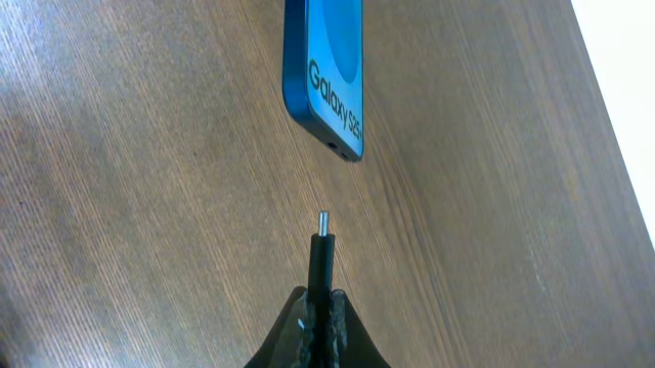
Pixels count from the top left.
Looking through the camera, the surface at column 202, row 280 is about twenty-seven centimetres away.
Relative to the camera, the surface at column 533, row 67 sits at a depth of forty-five centimetres.
In camera coordinates, the surface at column 105, row 85 has a depth of twenty-six centimetres.
The extra depth of the surface at column 495, row 339 over the surface at column 77, row 197 is thirteen centimetres.
